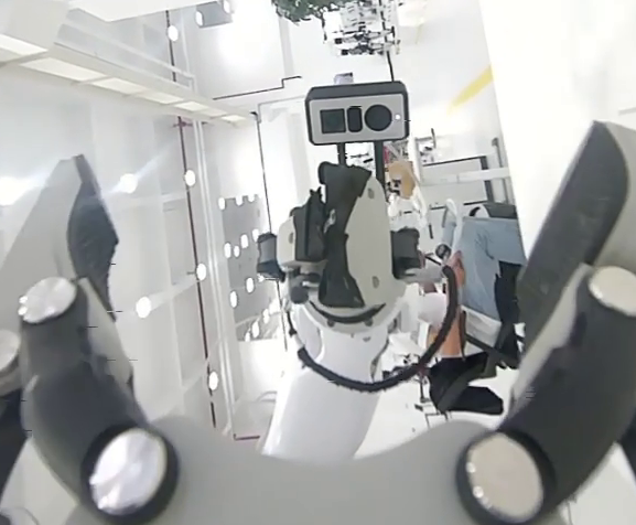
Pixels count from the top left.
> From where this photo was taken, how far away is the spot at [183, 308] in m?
Roughly 7.11 m.
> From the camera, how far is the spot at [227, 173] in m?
Roughly 7.09 m.
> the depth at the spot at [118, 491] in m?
Roughly 0.07 m.
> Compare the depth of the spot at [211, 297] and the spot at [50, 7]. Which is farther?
The spot at [211, 297].
